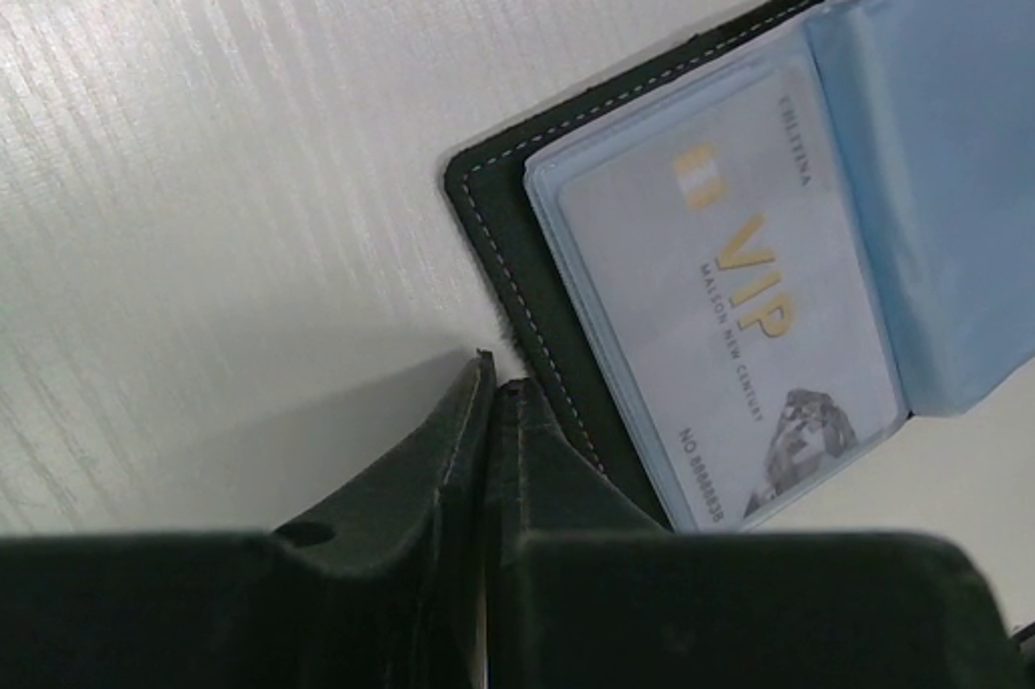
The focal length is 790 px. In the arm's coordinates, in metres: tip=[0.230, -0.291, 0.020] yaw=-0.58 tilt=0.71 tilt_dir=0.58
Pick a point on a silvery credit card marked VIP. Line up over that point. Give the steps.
Silvery credit card marked VIP: at (732, 288)
Going straight down, the gripper lands at: (494, 386)
Error right in the image: about 0.045 m
Error up in the image: about 0.019 m
Image right, in the arm's axes = (cos(yaw), sin(yaw)) = (cos(-0.58), sin(-0.58)) = (0.836, -0.548)
Image up, in the arm's axes = (-sin(yaw), cos(yaw)) = (0.548, 0.836)
Move = error right * image right + error up * image up = 0.045 * (0.836, -0.548) + 0.019 * (0.548, 0.836) = (0.048, -0.009) m
Goal = tip + move = (0.230, -0.291) + (0.048, -0.009) = (0.278, -0.300) m
Distance to move = sqrt(0.048^2 + (-0.009)^2) = 0.049 m
Lined up before moving (within 0.02 m)? 0.049 >= 0.02, so no
